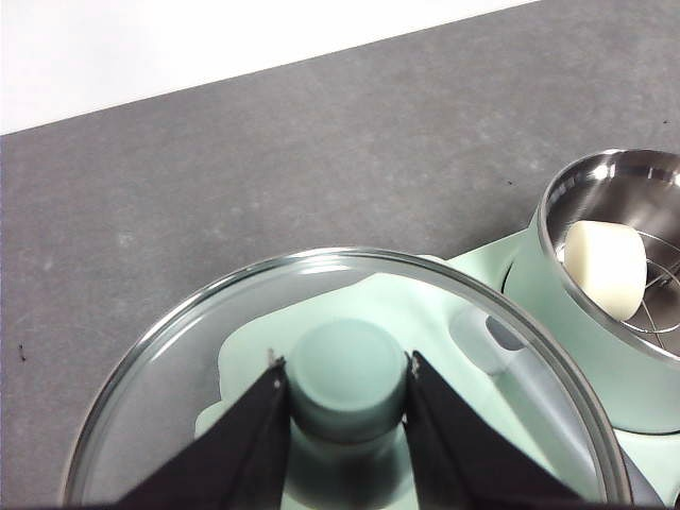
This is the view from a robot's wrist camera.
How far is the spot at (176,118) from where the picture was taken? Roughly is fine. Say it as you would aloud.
fifty-four centimetres
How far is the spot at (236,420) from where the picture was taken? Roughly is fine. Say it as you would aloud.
nine centimetres
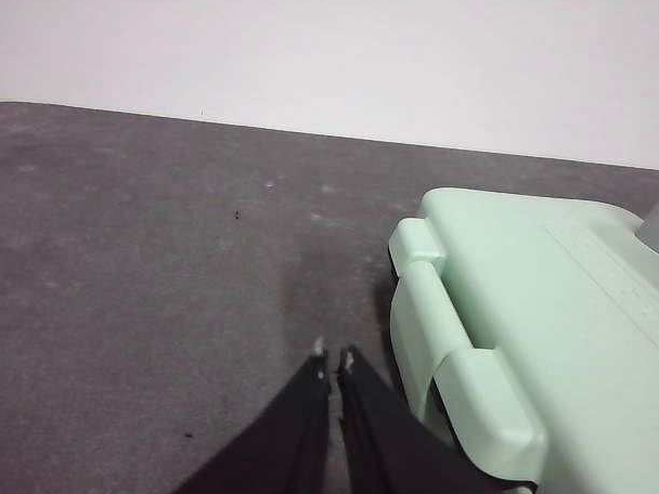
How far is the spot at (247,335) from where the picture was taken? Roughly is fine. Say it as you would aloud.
thirty-two centimetres
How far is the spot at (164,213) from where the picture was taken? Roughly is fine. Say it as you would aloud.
forty-four centimetres
